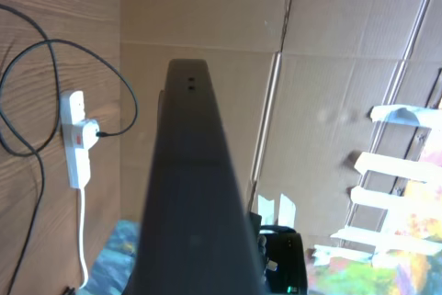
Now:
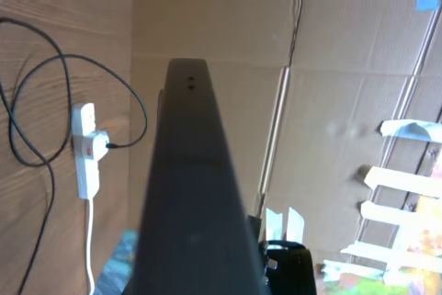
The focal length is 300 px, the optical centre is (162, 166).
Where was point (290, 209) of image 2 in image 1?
[282, 195]
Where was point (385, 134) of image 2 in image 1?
[375, 120]
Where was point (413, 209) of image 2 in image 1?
[401, 194]
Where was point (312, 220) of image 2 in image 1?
[304, 205]
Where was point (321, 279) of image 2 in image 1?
[311, 264]
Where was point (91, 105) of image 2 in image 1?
[80, 93]
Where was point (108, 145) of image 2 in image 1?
[99, 134]
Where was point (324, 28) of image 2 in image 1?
[316, 12]
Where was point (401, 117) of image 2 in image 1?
[390, 102]
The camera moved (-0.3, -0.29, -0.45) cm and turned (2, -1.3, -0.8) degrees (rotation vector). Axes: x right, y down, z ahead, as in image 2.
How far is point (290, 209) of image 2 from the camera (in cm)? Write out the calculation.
In image 1: (282, 195)
Lens distortion: small
Corrected for the turn = (282, 195) rotated by (-2, 1.3, 0.8) degrees = (290, 208)
Shift in y = 208 − 209 = -1 px, too small to triangulate
Estimated depth ≈ 92.8 cm
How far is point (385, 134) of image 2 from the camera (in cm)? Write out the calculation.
In image 1: (375, 120)
Lens distortion: small
Corrected for the turn = (375, 120) rotated by (-2, 1.3, 0.8) degrees = (385, 133)
Shift in y = 133 − 134 = -1 px, too small to triangulate
Estimated depth ≈ 79.5 cm
